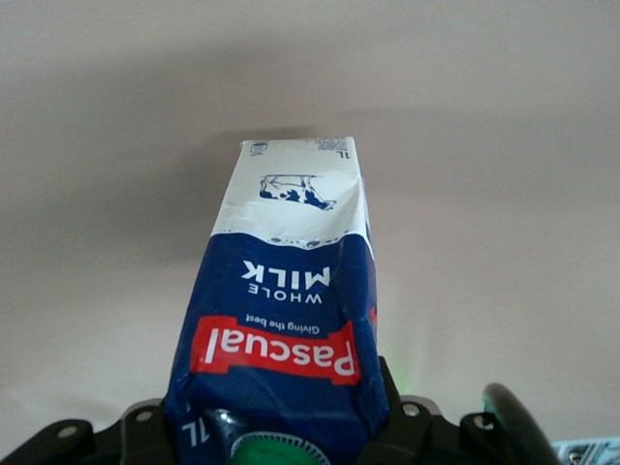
Q1. If I'm looking through this camera, how far away is point (x=301, y=329) (cm)? Digits only.
A1. 12.5

Q2. What's the 3D distance point (x=188, y=70) to point (x=301, y=329) (cm)? Digits only.
A2. 26.2

Q3. How much more remote from the camera is point (x=58, y=105) than point (x=276, y=263) (cm)? Digits only.
A3. 16.4

Q4. From point (x=276, y=263), how far is point (x=493, y=318) (cm)? Digits only.
A4. 41.7

Q5. Tell me how far into the scene point (x=493, y=318) sits, measured from the camera. Give it in cm. Digits only.
A5. 47.5

Q6. distance from camera to point (x=404, y=85) (cm)? Digits only.
A6. 31.3

